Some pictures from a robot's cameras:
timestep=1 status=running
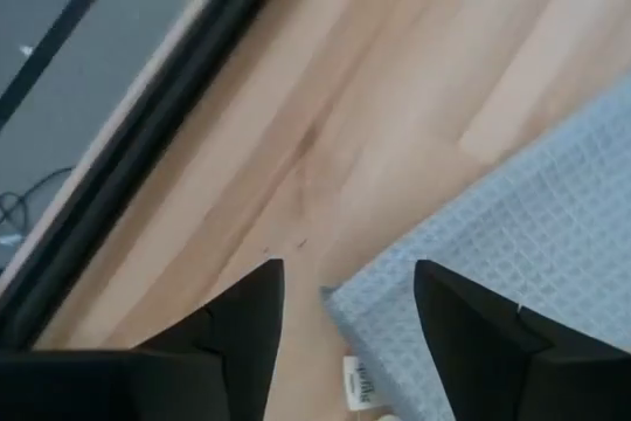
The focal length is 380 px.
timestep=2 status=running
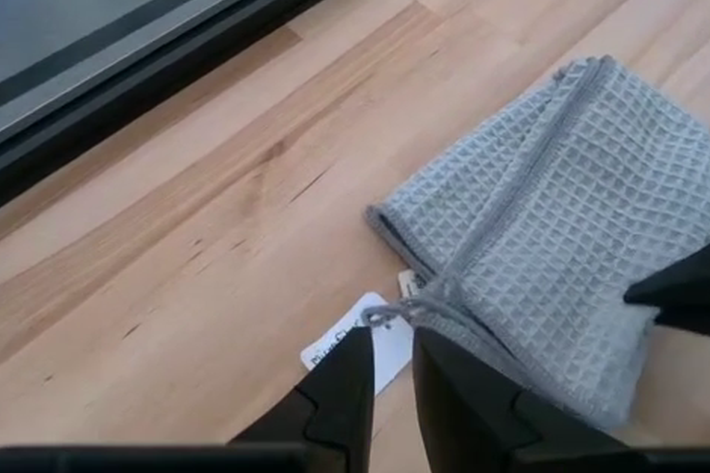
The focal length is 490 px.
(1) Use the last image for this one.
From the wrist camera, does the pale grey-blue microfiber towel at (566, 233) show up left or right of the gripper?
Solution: right
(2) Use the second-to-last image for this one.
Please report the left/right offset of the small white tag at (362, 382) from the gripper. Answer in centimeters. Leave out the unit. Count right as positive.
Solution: 1.2
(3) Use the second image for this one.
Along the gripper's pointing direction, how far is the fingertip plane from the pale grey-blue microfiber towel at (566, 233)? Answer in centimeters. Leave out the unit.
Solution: 12.7
